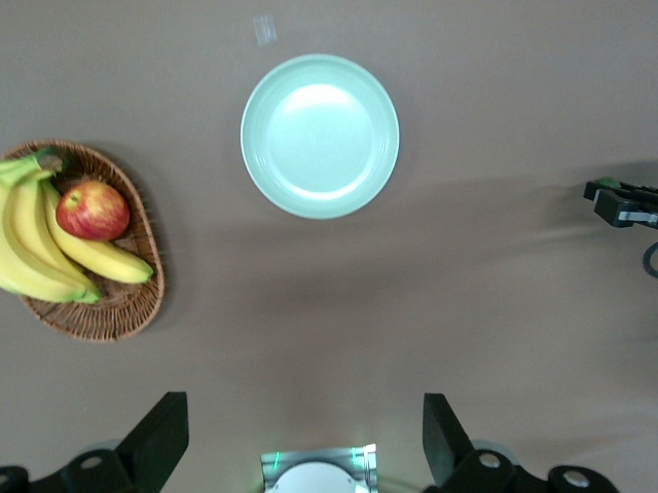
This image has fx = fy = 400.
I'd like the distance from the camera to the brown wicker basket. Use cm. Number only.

56.9

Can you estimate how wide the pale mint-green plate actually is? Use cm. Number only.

19.8

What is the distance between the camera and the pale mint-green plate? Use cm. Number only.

51.2

